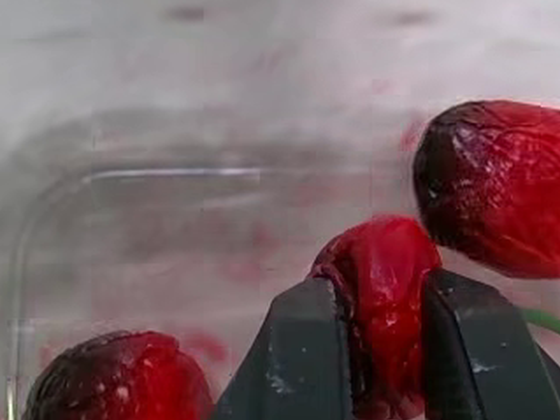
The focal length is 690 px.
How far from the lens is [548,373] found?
6.9 centimetres

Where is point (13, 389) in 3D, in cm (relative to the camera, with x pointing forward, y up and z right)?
(12.4, -3.2, -4.8)

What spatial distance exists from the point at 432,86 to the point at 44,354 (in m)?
0.089

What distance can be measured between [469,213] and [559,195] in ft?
0.046

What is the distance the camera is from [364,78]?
0.444 feet

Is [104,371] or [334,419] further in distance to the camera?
[104,371]

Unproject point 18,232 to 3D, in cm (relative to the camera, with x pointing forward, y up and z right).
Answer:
(12.9, -0.4, -4.8)

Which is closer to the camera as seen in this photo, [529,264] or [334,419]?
[334,419]

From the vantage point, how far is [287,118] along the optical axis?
0.134m

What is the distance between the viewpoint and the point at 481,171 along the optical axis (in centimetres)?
10.7

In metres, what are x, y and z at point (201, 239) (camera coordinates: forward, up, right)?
(0.130, -0.006, -0.015)

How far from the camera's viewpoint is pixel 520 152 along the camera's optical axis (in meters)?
0.102

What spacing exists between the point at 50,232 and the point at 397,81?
0.072 metres

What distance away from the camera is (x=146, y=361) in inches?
4.54

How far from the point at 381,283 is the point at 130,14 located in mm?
78

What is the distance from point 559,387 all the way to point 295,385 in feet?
0.088

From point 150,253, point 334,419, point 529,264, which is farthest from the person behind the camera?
point 150,253

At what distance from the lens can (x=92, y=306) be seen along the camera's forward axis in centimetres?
12.7

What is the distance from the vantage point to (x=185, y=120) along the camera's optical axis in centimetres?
13.4

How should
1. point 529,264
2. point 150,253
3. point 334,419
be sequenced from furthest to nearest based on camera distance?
point 150,253 > point 529,264 > point 334,419

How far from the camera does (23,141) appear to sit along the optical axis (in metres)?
0.133
